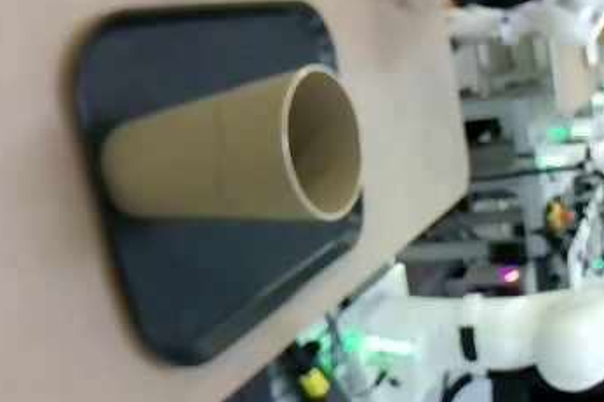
With the gripper fingers opening to 32 millimetres, is the tan cup @ (265, 148) too wide to fit between them?
A: No B: Yes
B
What 3D move in camera directions (left/right, up/down, forward/back) takes the black tray @ (199, 279) to the position of the tan cup @ (265, 148)?
A: left by 81 millimetres, then down by 74 millimetres, then back by 160 millimetres B: left by 81 millimetres, then up by 74 millimetres, then back by 160 millimetres C: right by 81 millimetres, then up by 74 millimetres, then back by 160 millimetres D: right by 81 millimetres, then down by 74 millimetres, then back by 160 millimetres
C
